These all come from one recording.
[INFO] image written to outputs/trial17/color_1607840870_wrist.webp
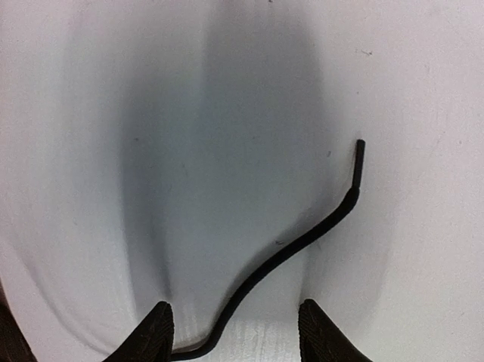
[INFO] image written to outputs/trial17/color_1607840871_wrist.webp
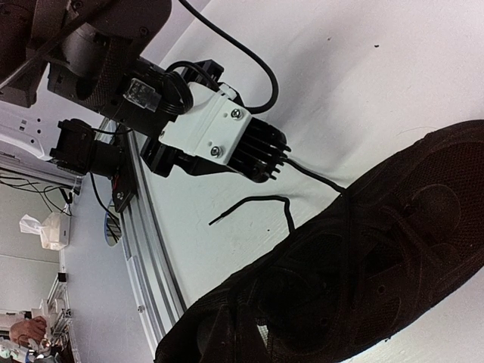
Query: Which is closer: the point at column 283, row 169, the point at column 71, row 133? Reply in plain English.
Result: The point at column 283, row 169, by the look of it.
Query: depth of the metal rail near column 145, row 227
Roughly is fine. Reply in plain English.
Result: Around 38 centimeters.
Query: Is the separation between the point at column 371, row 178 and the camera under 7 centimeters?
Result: No
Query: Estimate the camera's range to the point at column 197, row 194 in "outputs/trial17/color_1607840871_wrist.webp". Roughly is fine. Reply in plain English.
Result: Looks like 32 centimeters.
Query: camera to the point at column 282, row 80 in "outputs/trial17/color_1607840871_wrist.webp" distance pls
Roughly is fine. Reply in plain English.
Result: Its depth is about 28 centimeters.
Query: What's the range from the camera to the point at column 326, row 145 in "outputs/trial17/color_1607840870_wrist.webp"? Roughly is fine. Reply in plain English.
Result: Looks like 9 centimeters.
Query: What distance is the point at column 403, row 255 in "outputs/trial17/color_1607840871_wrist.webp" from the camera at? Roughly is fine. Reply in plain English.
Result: That's 10 centimeters.
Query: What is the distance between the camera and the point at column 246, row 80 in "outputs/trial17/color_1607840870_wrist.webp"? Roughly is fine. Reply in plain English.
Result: Approximately 9 centimeters.
